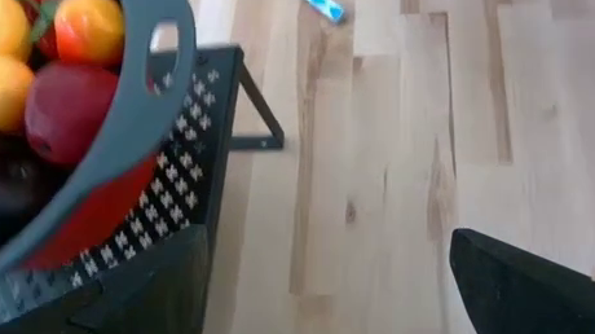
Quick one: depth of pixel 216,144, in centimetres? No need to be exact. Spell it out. twenty-four centimetres
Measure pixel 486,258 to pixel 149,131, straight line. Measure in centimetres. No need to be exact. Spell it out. twelve centimetres
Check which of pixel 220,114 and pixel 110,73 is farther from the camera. pixel 220,114
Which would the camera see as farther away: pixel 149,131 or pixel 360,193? pixel 360,193
